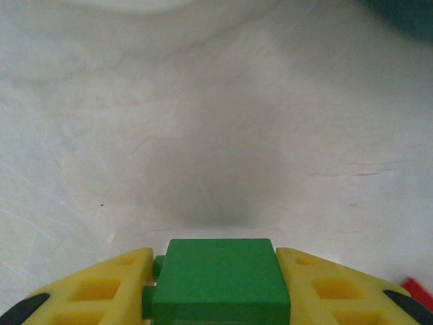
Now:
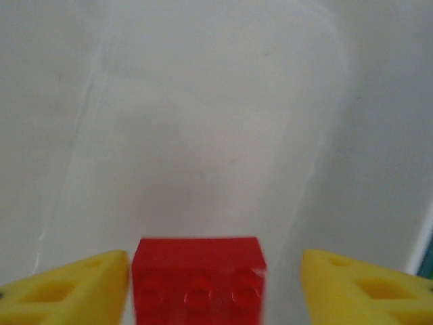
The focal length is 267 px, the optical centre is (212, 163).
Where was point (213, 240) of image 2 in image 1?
moved
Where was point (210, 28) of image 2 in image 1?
out of view
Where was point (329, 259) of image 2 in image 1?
on the gripper
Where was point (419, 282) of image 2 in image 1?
on the gripper
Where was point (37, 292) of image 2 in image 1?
on the gripper
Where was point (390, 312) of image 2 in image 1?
on the gripper
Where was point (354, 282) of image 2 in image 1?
on the gripper
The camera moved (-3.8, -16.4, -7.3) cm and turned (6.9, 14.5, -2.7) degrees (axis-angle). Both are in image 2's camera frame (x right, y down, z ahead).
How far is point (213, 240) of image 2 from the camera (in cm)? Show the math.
Match in image 1: it moved, so can't triangulate
Depth ≈ 10.0 cm
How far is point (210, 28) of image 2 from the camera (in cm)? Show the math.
Match in image 1: out of view, so can't triangulate
Depth ≈ 13.5 cm
